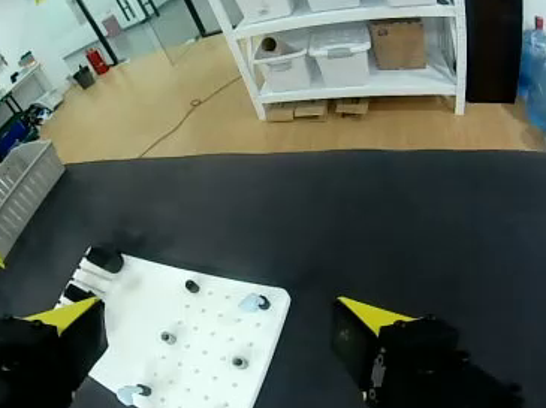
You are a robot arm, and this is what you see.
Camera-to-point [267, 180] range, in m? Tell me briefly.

Looks like 0.40 m.

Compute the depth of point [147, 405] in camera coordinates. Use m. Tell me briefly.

The depth is 0.24 m.

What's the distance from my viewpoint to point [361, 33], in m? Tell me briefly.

About 1.39 m from the camera.

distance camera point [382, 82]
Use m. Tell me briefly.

Approximately 1.47 m.

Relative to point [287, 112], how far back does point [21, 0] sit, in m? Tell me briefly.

Point [21, 0] is 0.94 m farther back.

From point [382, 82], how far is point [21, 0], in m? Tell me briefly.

Close to 4.79 m.

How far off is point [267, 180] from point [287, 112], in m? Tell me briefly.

I'd say 1.44 m.

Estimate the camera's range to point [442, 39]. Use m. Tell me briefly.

Depth: 1.52 m.

